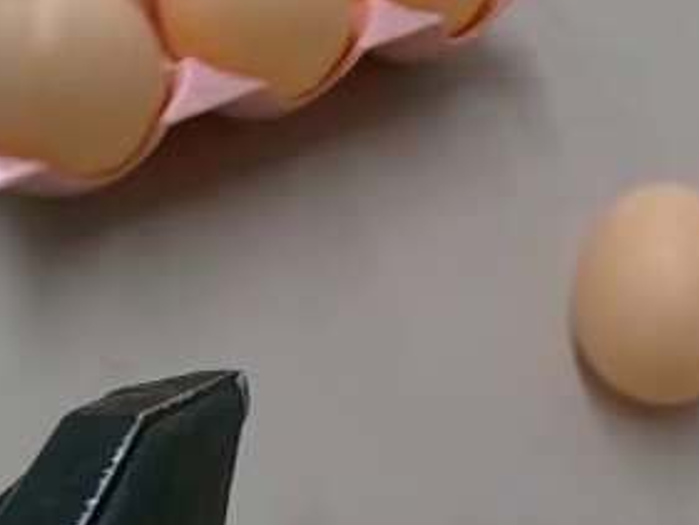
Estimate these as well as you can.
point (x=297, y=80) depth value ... 21.2 centimetres
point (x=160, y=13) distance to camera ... 21.4 centimetres
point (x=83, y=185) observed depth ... 19.8 centimetres
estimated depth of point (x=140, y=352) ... 19.1 centimetres
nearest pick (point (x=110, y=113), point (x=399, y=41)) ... Point (x=110, y=113)
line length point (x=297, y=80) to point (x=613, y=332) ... 8.4 centimetres
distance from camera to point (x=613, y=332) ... 18.8 centimetres
